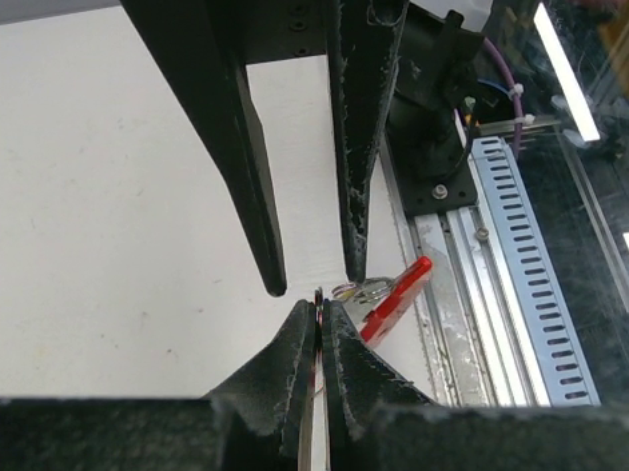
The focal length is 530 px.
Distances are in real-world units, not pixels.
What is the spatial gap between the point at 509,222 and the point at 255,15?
1.269ft

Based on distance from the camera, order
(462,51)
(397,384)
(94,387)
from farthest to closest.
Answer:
(94,387) → (462,51) → (397,384)

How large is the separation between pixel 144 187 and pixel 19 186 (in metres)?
0.132

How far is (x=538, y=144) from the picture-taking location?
0.511 metres

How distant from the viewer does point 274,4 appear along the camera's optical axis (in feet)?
0.470

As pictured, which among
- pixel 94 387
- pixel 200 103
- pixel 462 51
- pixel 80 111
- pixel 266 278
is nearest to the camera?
pixel 200 103

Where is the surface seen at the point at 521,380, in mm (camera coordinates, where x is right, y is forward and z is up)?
(167, 415, -117)

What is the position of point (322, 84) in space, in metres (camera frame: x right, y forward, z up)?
(0.009, 0.565, 0.162)

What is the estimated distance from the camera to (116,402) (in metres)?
0.035

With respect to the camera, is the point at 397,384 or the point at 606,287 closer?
the point at 397,384

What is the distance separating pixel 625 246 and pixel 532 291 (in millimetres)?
98

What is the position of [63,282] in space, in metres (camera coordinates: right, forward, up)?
(-0.231, 0.483, -0.043)

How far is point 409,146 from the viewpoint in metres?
0.502

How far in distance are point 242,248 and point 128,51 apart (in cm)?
29.2

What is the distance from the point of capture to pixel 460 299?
449mm

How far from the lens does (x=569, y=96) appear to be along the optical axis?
0.533 m

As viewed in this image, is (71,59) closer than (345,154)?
No

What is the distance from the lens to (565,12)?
1.918 feet

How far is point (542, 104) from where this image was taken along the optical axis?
53.2 centimetres

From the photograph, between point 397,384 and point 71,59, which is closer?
point 397,384

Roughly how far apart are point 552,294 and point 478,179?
0.416 ft

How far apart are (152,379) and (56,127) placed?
0.990 ft

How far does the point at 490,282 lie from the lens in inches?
17.85
